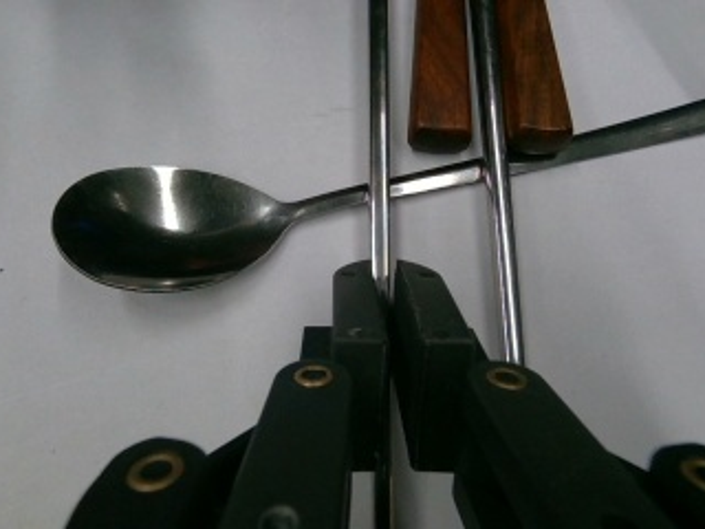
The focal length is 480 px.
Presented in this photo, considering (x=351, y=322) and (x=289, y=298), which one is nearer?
(x=351, y=322)

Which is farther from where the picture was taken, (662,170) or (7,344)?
(662,170)

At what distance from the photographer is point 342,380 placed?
0.208ft

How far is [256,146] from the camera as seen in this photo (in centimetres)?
13.2

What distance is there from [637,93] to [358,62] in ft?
0.27

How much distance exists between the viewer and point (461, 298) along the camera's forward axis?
116 mm

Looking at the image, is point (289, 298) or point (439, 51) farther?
point (439, 51)

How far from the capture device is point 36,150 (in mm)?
130

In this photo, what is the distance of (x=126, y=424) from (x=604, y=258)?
4.72 inches

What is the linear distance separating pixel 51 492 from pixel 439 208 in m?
0.11

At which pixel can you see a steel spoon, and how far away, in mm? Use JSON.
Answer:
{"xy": [155, 225], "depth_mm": 108}

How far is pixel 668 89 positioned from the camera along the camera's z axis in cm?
14.5

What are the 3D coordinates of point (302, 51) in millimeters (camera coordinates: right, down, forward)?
(-15, -66, 147)

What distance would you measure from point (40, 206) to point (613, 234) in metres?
0.15

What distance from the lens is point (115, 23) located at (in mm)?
150

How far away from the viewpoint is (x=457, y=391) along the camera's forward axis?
7.0 centimetres

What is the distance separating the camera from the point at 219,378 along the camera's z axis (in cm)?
10.7

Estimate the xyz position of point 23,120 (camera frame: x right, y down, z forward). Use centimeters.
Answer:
(-9.5, -4.2, 13.4)
